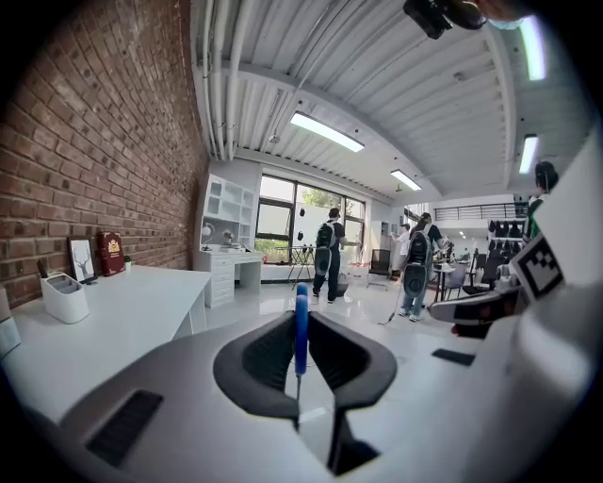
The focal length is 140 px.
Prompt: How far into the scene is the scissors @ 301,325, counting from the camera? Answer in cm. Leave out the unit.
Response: 9.3

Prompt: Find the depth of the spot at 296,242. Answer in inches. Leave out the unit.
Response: 143.2

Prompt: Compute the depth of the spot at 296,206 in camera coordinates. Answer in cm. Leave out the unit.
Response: 360.7

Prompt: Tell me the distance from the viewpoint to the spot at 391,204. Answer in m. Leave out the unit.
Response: 4.555

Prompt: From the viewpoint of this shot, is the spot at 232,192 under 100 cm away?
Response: No

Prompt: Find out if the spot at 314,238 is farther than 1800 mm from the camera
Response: Yes

